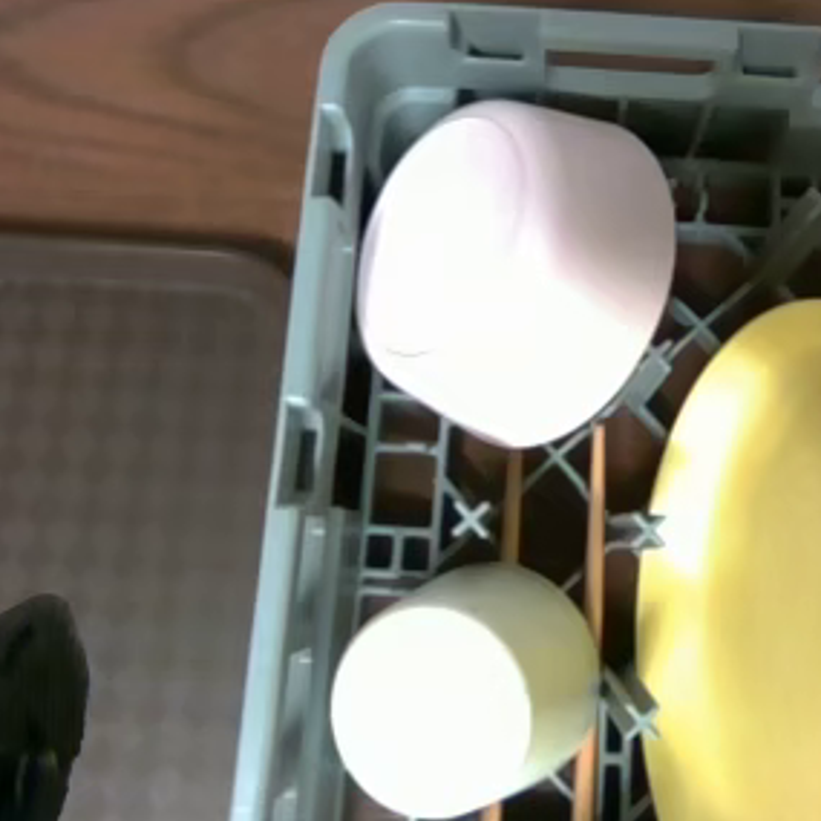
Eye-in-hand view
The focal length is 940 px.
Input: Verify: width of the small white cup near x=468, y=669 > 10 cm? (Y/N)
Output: N
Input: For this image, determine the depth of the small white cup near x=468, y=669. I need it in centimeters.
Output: About 25.5 cm from the camera.
